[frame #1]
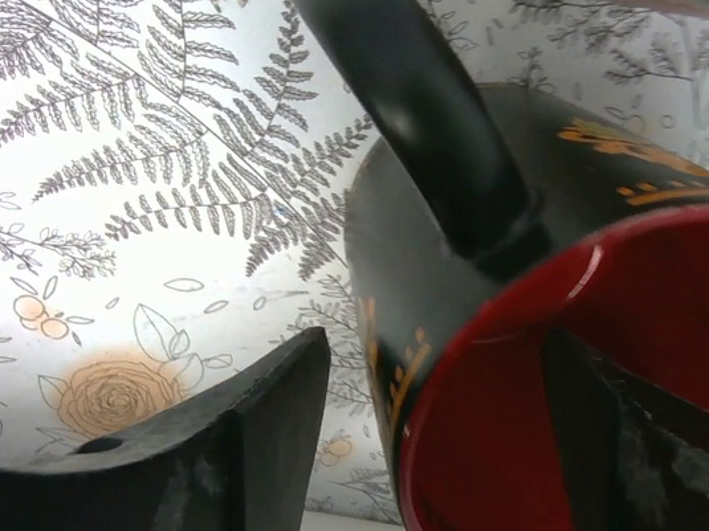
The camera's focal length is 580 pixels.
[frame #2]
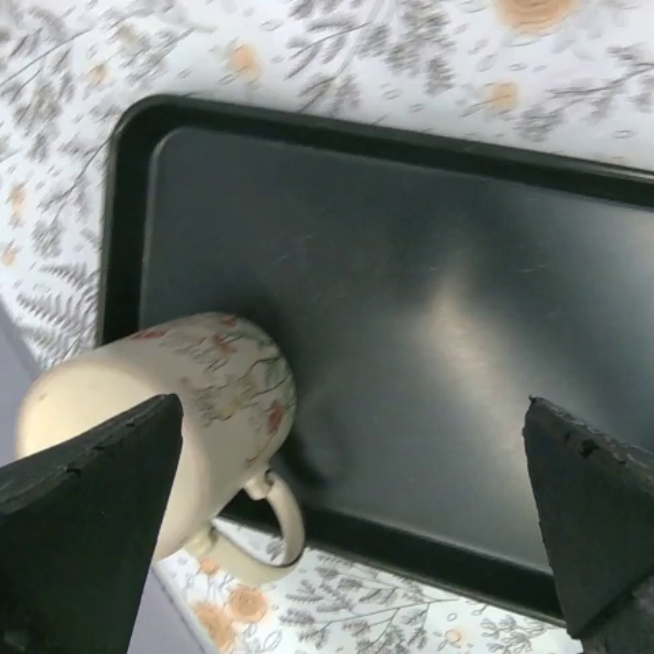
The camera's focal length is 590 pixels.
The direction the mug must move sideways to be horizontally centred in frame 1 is left.
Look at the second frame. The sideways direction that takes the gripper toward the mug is left.
